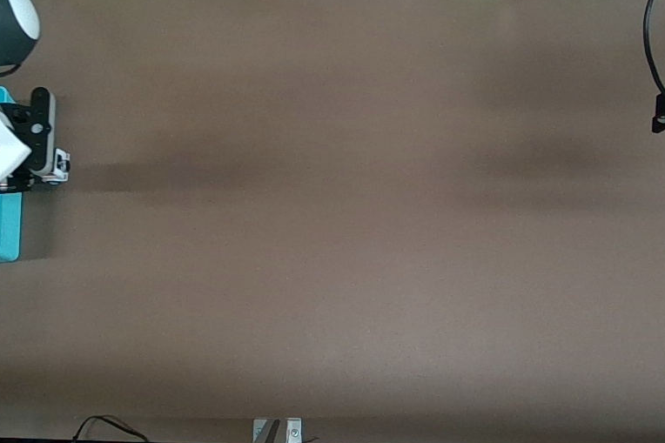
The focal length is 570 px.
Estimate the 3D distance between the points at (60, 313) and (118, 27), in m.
0.597
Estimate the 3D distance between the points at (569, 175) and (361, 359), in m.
0.539
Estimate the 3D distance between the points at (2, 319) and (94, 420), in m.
0.249
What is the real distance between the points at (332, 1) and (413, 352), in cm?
73.3
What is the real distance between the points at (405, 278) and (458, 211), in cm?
16.8
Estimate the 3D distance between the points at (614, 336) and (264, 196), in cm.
68.0
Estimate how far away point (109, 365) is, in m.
0.993
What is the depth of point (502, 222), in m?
1.075
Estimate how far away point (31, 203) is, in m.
1.089
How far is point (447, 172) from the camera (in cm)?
110.6
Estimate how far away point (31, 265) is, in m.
1.048
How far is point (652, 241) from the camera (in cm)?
106.4
